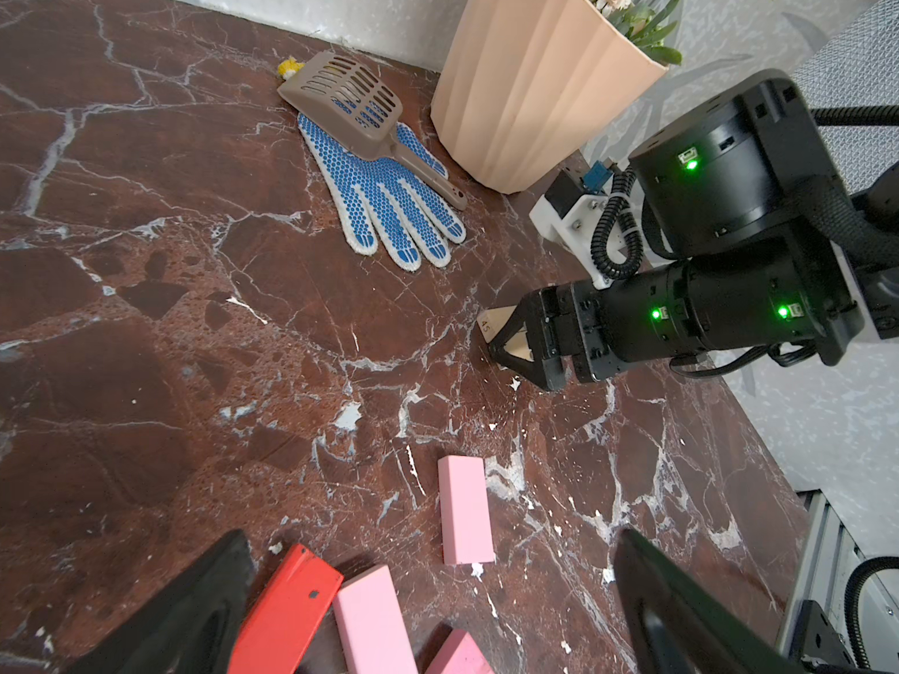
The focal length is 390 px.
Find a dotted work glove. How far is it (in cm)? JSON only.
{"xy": [379, 194], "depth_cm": 34.9}
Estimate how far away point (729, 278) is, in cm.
20.6
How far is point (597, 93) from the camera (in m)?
0.345
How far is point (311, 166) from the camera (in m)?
0.330
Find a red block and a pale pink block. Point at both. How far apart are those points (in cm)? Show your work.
Red block: pixel (294, 602), depth ~ 18.3 cm
Pale pink block: pixel (367, 609), depth ~ 19.7 cm
Difference across the image ~ 3.5 cm
Depth difference = 19.7 - 18.3 = 1.4 cm
Total distance = sqrt(difference across the image**2 + depth difference**2) = sqrt(3.5**2 + 1.4**2) = 3.8 cm
